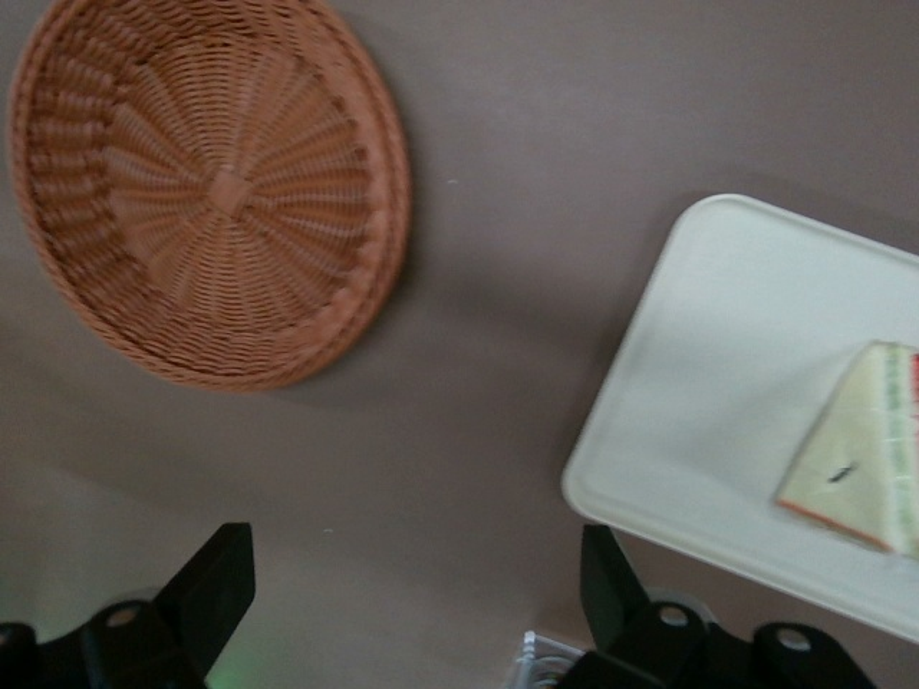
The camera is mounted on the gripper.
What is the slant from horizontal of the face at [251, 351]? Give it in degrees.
roughly 55 deg

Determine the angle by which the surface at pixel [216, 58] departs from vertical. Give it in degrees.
roughly 87 deg

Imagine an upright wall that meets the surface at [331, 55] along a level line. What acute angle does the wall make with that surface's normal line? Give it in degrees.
roughly 55 deg

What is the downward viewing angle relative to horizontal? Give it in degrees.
roughly 71 deg

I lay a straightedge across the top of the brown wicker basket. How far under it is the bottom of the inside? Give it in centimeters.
roughly 4.3 cm

